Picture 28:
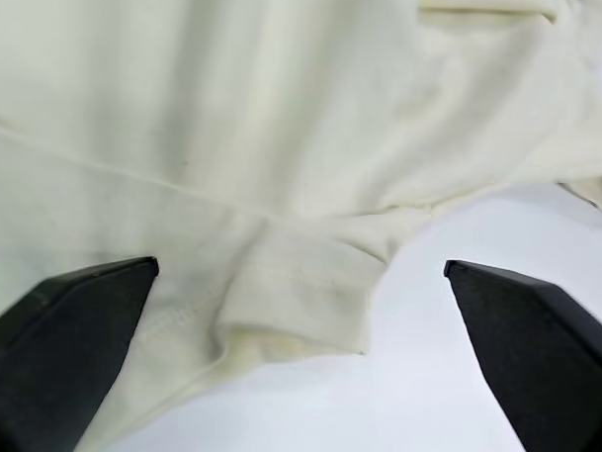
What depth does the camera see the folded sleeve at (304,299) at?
10.4 cm
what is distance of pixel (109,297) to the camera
7.5 cm
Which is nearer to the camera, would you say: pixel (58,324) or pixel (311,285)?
pixel (58,324)
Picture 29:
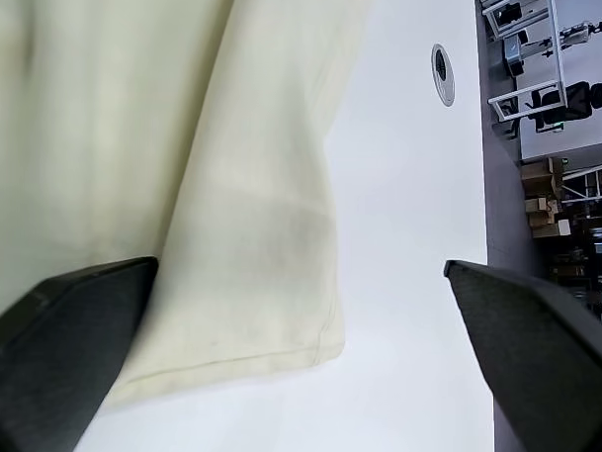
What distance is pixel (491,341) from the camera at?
7.4 cm
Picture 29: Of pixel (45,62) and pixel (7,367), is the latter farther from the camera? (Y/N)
N
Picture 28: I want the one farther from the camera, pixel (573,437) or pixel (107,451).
pixel (107,451)
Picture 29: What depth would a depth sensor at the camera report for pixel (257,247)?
11.6 cm
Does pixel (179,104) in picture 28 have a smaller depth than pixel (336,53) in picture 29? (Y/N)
Y
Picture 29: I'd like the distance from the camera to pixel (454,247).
30.1 cm
